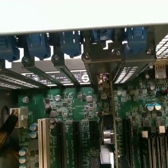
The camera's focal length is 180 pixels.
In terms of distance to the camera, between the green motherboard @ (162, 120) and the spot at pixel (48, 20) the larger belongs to the green motherboard @ (162, 120).
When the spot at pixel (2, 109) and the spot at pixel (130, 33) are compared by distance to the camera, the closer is the spot at pixel (130, 33).
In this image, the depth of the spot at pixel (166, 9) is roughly 7.6 centimetres.
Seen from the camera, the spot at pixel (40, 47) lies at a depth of 11.0 centimetres.
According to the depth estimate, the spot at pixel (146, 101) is 21.8 centimetres from the camera.
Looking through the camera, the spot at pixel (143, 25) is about 7.7 centimetres away.
